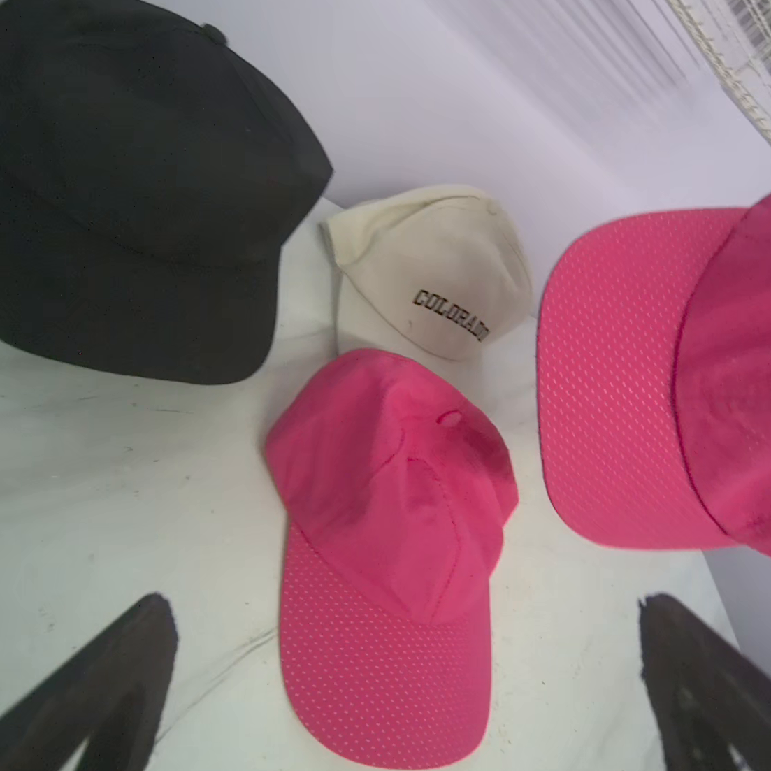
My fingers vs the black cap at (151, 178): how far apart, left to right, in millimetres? Left: 149 millimetres.
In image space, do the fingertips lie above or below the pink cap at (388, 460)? Below.
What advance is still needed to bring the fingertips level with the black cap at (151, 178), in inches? 8.7 inches.
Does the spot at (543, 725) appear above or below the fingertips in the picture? Below.
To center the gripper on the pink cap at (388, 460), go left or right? Left.
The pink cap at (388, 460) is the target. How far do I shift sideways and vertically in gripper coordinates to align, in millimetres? Left: 14 millimetres, down: 89 millimetres.
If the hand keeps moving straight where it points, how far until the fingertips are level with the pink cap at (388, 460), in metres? 0.159 metres.
